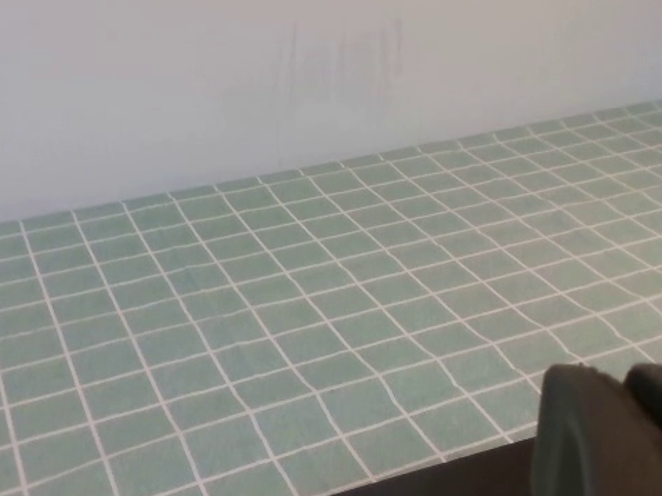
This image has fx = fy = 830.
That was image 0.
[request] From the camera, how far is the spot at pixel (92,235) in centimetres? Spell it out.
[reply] seventy-seven centimetres
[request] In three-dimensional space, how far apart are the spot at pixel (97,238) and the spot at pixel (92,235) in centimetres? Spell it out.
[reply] one centimetre
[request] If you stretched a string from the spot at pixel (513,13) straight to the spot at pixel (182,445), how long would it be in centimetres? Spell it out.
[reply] sixty-one centimetres
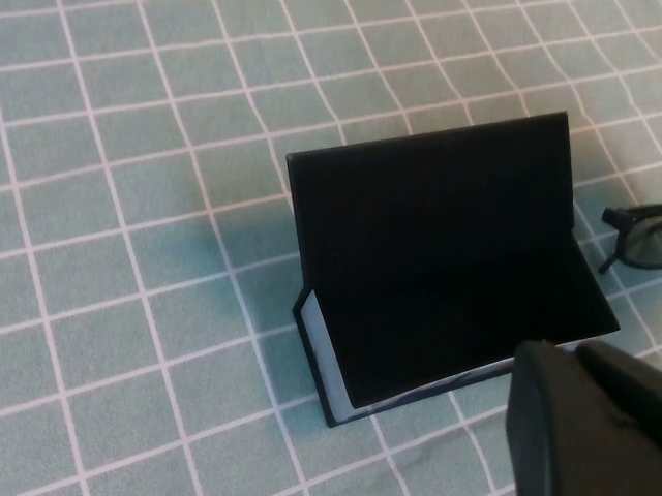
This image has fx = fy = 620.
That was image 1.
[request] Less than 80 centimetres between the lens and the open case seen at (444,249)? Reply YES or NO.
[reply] YES
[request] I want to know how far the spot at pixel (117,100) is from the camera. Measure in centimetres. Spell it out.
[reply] thirty-nine centimetres
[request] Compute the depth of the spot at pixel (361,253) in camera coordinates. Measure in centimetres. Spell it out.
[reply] thirty-two centimetres
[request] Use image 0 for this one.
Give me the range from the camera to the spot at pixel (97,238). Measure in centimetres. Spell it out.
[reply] seventy-seven centimetres
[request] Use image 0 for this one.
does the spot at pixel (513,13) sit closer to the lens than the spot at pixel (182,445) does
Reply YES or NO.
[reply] NO
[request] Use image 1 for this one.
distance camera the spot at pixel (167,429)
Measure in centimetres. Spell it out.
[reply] thirty-one centimetres
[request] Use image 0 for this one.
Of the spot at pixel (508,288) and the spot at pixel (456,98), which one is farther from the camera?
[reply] the spot at pixel (456,98)
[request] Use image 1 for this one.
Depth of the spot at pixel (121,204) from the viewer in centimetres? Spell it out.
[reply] thirty-six centimetres
